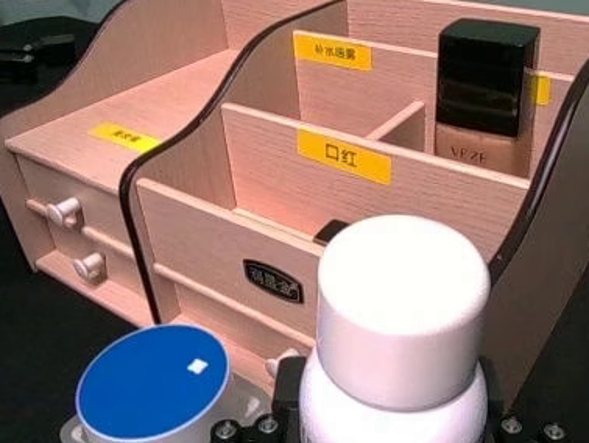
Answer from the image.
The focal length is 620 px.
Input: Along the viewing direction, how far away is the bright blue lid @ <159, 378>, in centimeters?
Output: Approximately 21.8 cm.
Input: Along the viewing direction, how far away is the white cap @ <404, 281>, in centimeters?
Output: Approximately 11.8 cm.
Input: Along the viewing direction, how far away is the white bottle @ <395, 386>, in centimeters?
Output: Approximately 11.6 cm.
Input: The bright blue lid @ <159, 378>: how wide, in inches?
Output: Close to 2.1 in.
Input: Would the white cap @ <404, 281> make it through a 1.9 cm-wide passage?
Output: No
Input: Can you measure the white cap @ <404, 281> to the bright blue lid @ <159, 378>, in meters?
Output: roughly 0.137 m
